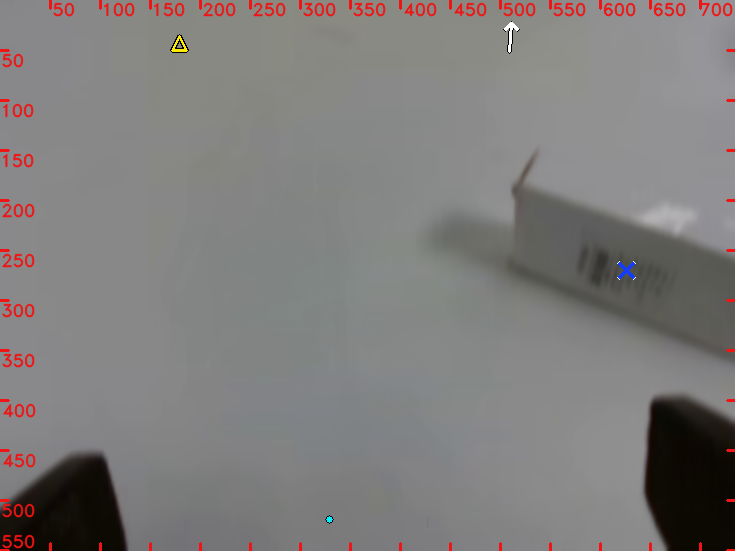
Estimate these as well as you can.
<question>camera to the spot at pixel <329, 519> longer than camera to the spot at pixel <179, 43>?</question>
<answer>no</answer>
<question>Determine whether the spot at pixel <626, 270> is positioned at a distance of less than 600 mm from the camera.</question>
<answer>yes</answer>
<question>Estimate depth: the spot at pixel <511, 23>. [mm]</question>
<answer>roughly 498 mm</answer>
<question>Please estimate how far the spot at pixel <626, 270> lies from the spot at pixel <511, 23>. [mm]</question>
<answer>roughly 227 mm</answer>
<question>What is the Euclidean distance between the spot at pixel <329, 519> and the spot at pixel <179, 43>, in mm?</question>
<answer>roughly 367 mm</answer>
